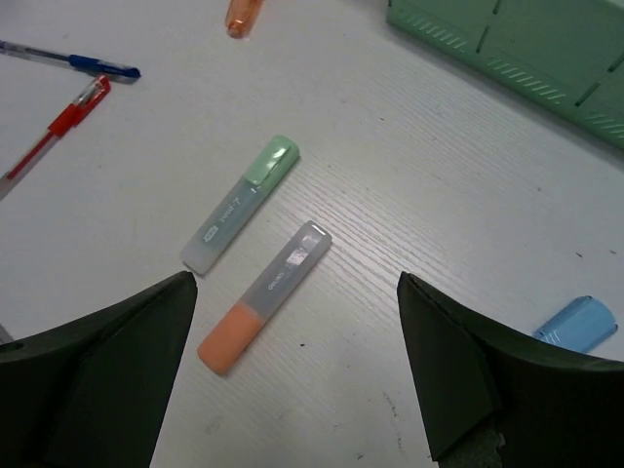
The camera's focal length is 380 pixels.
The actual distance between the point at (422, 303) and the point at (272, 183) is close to 7 inches.
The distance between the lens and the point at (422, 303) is 5 inches.
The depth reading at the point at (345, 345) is 10 inches.
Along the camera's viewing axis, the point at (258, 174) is 11 inches out.
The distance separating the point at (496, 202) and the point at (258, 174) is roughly 7 inches.
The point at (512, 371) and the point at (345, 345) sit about 8 inches from each other.
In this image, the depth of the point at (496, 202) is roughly 11 inches.
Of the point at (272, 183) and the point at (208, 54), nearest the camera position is the point at (272, 183).
